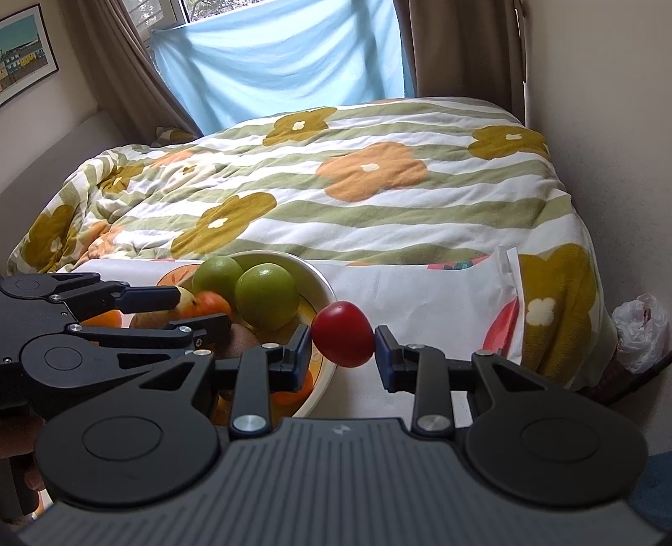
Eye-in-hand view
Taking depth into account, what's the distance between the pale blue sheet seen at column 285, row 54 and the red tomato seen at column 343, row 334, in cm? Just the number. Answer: 154.9
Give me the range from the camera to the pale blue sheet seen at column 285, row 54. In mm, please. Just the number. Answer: 1271
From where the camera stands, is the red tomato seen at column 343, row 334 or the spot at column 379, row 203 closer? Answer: red tomato seen at column 343, row 334
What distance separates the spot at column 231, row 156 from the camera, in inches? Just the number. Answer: 42.6
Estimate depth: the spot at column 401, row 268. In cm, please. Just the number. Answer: 29.4
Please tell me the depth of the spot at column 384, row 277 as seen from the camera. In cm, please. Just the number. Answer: 29.0
